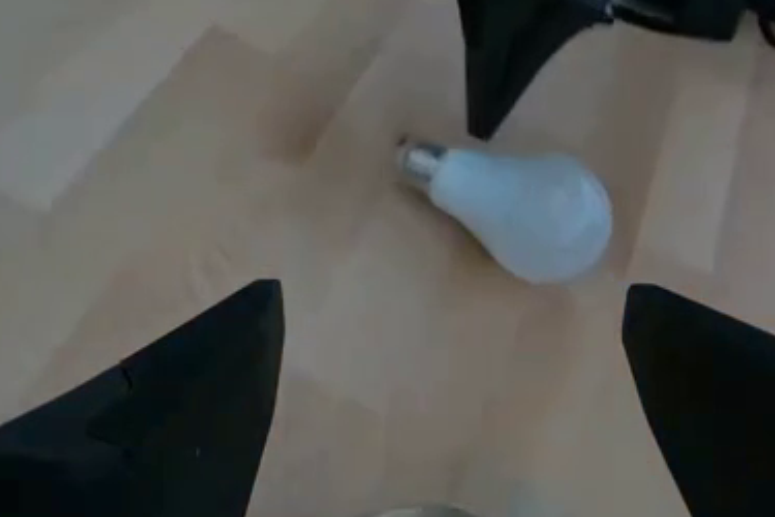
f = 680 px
How far left or right should I steer the arm to line up with the bulb at column 532, row 203?
a: right: 5 centimeters
b: left: 5 centimeters
a
would 10 centimeters of forward travel leave the gripper short of the bulb at column 532, row 203
a: Yes
b: No
a
